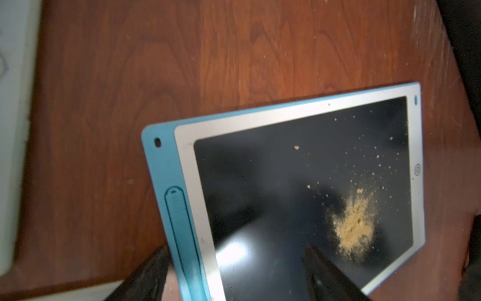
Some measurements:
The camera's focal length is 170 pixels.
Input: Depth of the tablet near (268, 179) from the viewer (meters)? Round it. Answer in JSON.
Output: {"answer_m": 0.12}
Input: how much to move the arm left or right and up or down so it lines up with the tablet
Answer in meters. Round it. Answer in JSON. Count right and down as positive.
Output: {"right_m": 0.02, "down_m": -0.02}
